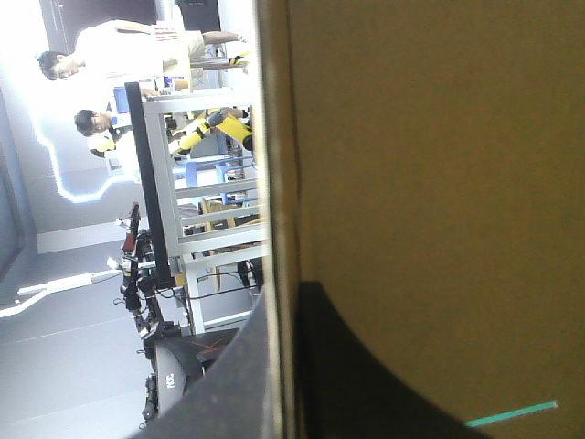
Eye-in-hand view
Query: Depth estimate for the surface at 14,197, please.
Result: 4.93 metres
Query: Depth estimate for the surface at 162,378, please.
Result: 1.60 metres
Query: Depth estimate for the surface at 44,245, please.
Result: 5.15 metres
